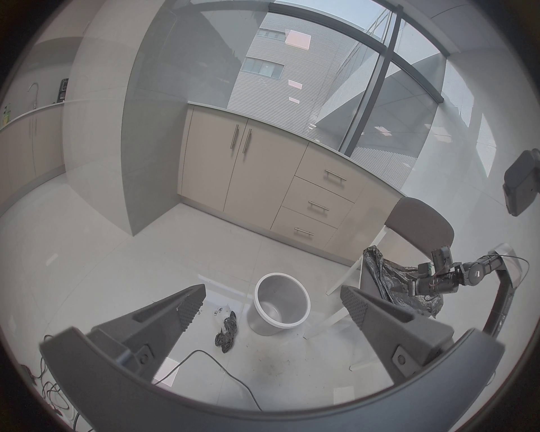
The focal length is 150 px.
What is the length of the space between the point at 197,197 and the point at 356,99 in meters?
1.595

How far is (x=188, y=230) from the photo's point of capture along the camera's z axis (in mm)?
925

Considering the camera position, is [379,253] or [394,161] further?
[394,161]

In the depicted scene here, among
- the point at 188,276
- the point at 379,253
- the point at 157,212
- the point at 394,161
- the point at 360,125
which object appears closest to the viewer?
the point at 379,253

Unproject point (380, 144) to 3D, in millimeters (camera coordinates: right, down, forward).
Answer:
(1045, -678, 1068)

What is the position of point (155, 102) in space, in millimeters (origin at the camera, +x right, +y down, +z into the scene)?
(-550, -547, 467)

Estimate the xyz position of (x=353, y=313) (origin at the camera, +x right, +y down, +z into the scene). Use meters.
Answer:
(0.053, 0.062, 0.074)

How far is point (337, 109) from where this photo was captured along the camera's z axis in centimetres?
103.6

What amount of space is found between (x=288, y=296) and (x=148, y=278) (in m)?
0.695

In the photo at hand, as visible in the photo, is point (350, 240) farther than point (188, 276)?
Yes

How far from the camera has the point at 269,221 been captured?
1.048m

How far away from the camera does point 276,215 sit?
3.330 feet

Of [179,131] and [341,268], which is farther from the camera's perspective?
[341,268]

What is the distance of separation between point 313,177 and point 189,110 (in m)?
0.897

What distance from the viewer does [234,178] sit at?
920 millimetres

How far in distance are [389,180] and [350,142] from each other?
63.5 cm

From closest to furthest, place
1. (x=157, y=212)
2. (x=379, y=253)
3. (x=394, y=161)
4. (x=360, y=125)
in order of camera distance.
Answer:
(x=379, y=253) → (x=157, y=212) → (x=360, y=125) → (x=394, y=161)

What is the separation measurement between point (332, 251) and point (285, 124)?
1.178 m

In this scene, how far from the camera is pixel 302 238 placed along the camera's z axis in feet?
3.550

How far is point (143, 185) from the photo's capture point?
650 millimetres

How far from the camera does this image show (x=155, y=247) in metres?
0.708

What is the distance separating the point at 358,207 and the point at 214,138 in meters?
1.042

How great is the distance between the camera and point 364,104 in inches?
35.88
